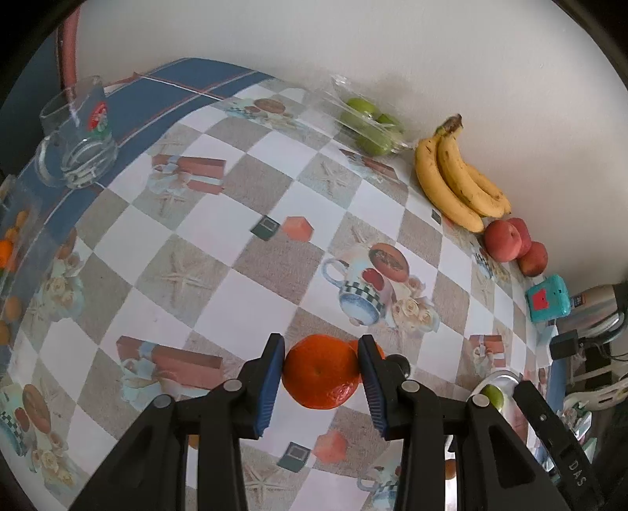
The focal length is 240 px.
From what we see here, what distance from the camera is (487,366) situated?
254 mm

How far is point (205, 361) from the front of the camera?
0.162 metres

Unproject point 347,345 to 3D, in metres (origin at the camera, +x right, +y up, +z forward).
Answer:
(0.015, -0.035, 0.118)

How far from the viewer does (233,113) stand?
0.267m

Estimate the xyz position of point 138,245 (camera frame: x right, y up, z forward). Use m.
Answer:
(-0.163, 0.028, 0.173)

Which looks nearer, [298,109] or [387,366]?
[387,366]

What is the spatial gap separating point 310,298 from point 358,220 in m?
0.109

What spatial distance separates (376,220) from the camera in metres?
0.271

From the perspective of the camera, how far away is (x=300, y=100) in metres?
0.336

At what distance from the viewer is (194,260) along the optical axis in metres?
0.188

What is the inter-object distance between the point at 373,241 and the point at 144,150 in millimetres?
300

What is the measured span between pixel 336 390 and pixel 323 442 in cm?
10.3

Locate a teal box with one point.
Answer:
(547,298)

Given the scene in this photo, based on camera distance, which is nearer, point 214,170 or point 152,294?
point 152,294

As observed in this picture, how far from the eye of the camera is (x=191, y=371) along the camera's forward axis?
156 millimetres

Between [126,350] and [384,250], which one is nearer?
[126,350]

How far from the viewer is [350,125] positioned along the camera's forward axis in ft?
0.984

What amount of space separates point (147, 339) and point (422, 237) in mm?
318

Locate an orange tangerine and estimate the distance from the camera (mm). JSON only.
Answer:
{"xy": [321, 371], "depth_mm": 105}

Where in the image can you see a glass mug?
(74,137)

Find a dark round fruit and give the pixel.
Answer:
[400,361]
